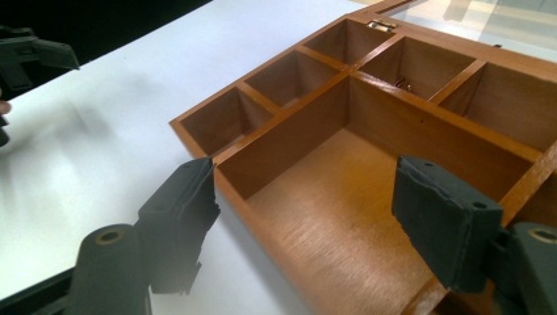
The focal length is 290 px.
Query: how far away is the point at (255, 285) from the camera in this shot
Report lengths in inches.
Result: 7.0 inches
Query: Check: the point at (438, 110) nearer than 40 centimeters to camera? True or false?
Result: true
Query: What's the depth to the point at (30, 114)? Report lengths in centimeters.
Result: 37.7 centimeters
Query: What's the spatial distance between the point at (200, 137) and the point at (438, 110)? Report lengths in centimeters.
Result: 17.4 centimeters
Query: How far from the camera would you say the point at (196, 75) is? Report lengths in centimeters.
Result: 35.4 centimeters
